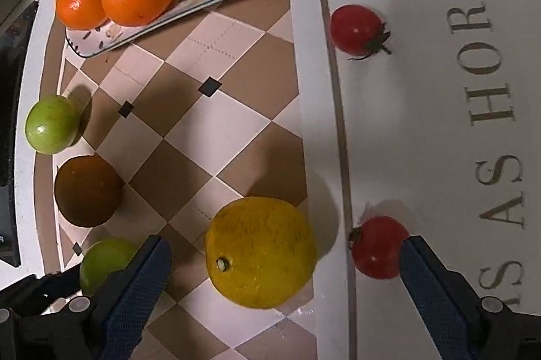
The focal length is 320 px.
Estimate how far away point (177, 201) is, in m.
0.202
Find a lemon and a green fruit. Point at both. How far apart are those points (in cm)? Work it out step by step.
Lemon: pixel (259, 244), depth ≈ 12.7 cm
Green fruit: pixel (53, 121), depth ≈ 21.1 cm
Gap across the image ≈ 19.5 cm
Depth gap = 21.1 - 12.7 = 8.4 cm
Straight-line distance = √(gap across the image² + depth gap²) = √(19.5² + 8.4²) = 21.2 cm
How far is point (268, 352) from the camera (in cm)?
17.3
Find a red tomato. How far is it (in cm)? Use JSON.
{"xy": [378, 240], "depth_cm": 13.9}
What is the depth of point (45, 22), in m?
0.309
